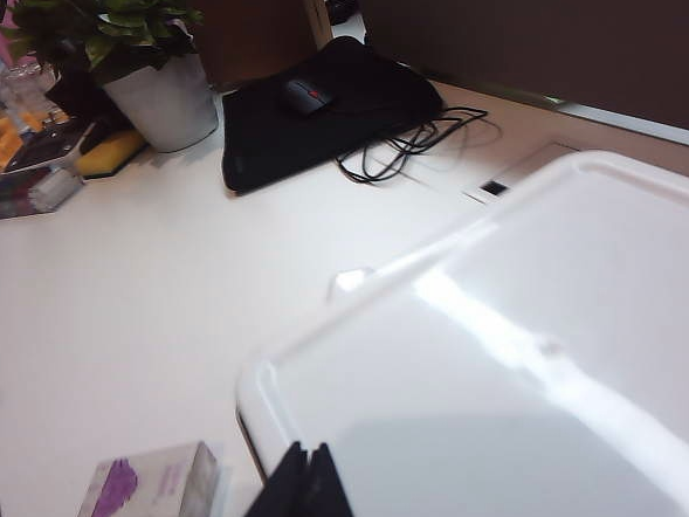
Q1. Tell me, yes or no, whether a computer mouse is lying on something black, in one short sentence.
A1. Yes, a computer mouse is lying on a black mat.

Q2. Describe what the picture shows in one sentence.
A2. A white desk holds a large glossy white tray-like object, a potted plant, a black mat with a computer mouse and cable, and a small box with a purple design.

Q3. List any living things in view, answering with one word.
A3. Plant

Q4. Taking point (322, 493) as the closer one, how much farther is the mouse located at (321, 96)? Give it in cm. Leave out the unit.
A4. 65.1

